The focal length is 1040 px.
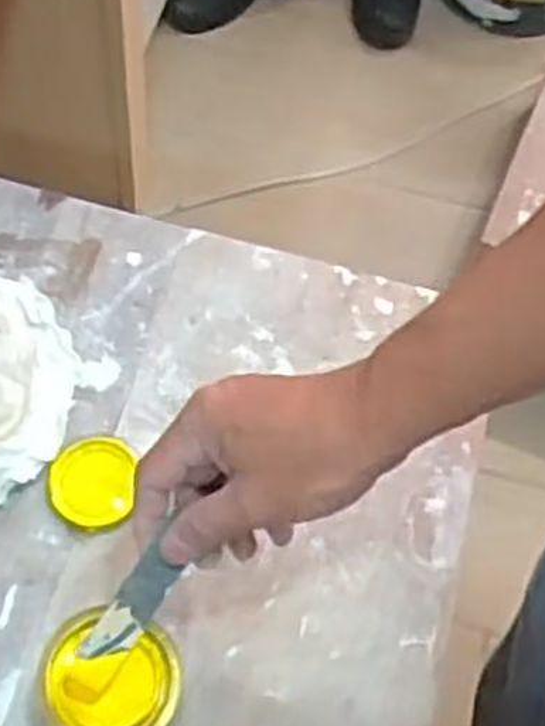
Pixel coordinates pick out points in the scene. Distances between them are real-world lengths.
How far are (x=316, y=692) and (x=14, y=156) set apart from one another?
96.0 cm

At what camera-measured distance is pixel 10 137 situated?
1351 mm

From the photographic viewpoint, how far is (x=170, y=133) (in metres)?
1.55

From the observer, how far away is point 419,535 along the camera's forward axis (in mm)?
674

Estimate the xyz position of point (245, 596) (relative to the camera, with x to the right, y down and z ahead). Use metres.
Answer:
(-0.017, 0.140, 0.641)

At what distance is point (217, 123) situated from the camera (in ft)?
5.24

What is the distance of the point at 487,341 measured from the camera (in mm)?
441

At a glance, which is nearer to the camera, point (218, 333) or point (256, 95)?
point (218, 333)

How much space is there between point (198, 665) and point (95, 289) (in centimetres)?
26.6

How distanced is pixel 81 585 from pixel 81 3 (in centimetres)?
77.5

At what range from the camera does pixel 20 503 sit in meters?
0.66

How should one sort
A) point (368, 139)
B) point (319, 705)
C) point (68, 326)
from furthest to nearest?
point (368, 139)
point (68, 326)
point (319, 705)

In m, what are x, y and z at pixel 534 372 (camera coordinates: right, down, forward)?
(0.107, 0.003, 0.443)

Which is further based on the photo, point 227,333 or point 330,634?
point 227,333

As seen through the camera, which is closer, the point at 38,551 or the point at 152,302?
the point at 38,551

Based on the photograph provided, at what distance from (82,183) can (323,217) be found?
15.38 inches

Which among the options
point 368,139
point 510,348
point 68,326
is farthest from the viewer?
point 368,139

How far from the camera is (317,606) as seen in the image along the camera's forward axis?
2.111 feet

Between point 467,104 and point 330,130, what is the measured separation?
22.6cm

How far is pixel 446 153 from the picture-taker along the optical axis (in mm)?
1644

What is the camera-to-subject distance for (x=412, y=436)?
0.47 metres

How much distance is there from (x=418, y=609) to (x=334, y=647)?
5.7 cm

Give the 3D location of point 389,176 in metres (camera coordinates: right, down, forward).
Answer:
(0.180, -0.289, 1.613)
